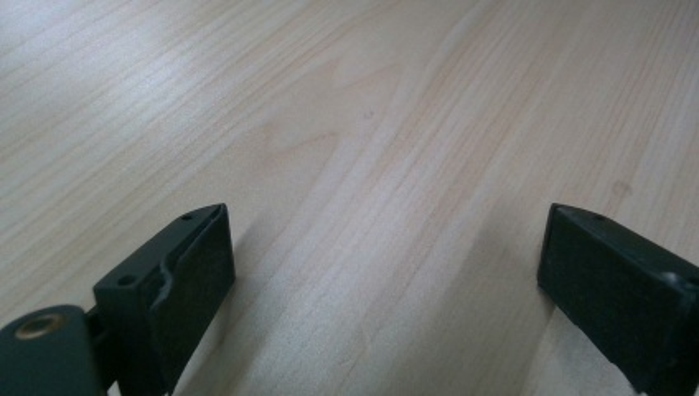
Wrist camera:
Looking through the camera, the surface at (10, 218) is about 4.4 inches away.
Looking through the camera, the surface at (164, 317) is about 2.5 inches away.
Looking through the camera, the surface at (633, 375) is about 2.4 inches away.
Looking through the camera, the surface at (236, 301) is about 3.9 inches away.
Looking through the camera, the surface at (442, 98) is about 5.2 inches away.
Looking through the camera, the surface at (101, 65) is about 5.6 inches away.
